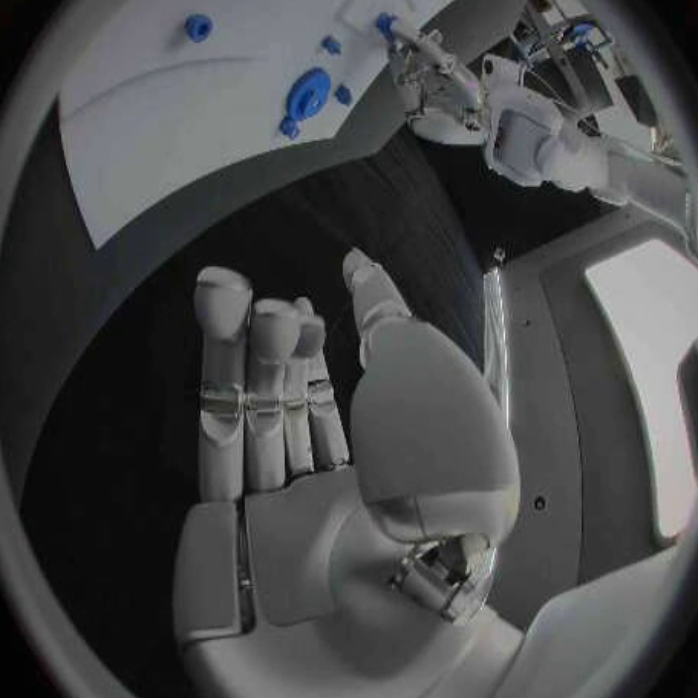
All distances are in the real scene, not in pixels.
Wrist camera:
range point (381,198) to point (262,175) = 0.972 m
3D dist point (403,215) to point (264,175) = 1.119 m
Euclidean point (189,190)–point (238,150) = 0.064 m
